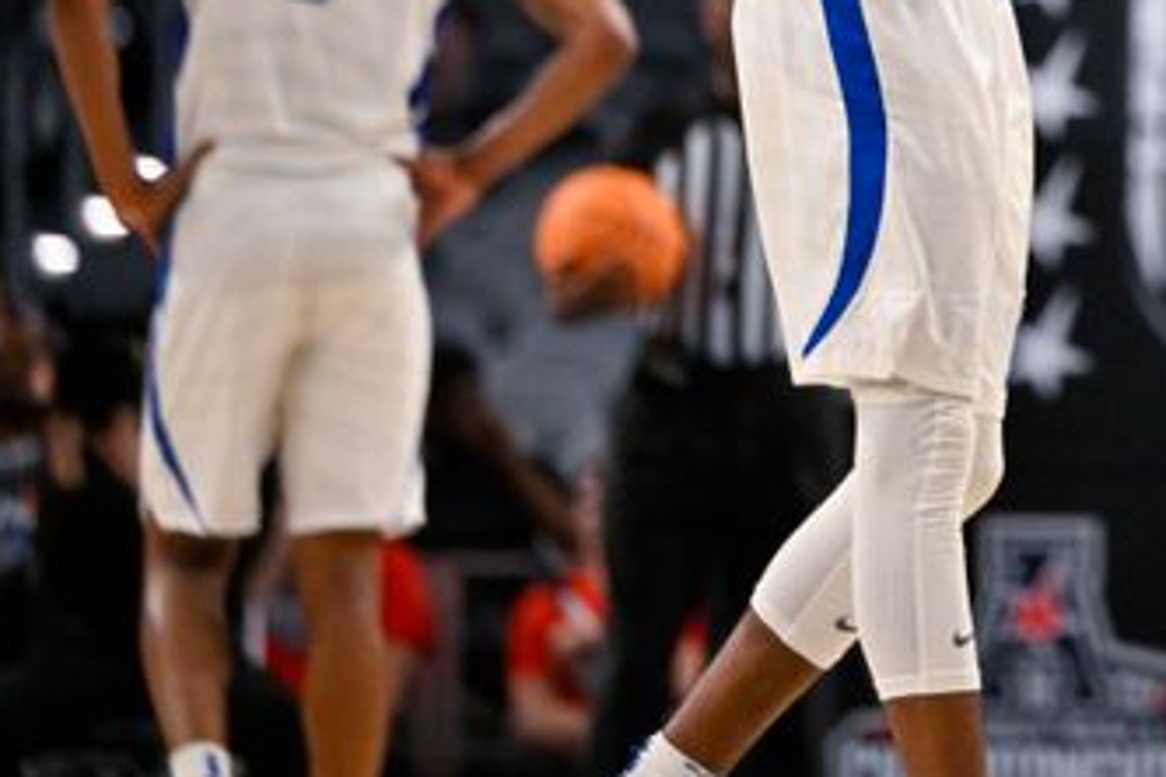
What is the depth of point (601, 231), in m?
16.81
